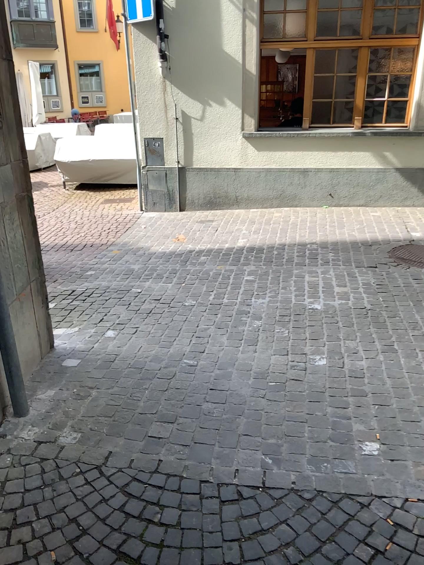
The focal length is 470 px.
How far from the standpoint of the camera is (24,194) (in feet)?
9.42

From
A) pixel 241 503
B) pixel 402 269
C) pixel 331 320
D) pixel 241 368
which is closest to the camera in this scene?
pixel 241 503

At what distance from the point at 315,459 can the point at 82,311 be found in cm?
238

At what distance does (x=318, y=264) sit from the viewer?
4.76 m

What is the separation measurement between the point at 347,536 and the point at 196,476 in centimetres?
65

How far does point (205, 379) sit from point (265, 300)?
132cm

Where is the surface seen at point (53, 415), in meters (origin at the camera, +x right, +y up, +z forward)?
(-0.83, -0.72, 2.45)

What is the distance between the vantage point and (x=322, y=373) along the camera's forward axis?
2.85 m

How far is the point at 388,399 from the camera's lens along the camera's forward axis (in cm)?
254

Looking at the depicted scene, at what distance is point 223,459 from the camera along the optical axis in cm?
217

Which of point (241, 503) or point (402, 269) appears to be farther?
point (402, 269)

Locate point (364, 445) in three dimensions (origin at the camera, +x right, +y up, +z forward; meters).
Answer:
(0.72, -0.80, 2.22)

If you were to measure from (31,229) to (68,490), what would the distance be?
1687mm

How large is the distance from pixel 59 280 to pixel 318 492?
3476 mm

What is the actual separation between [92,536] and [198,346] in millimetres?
1582

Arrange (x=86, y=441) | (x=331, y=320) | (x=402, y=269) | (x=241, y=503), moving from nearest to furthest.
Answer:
(x=241, y=503)
(x=86, y=441)
(x=331, y=320)
(x=402, y=269)

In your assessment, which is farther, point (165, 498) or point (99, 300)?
point (99, 300)

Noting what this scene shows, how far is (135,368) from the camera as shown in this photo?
9.66 feet

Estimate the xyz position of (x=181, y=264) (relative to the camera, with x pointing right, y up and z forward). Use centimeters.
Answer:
(-31, 12, 491)

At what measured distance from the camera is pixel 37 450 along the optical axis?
2188 mm

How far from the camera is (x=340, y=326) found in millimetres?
3443

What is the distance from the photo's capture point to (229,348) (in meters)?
3.19
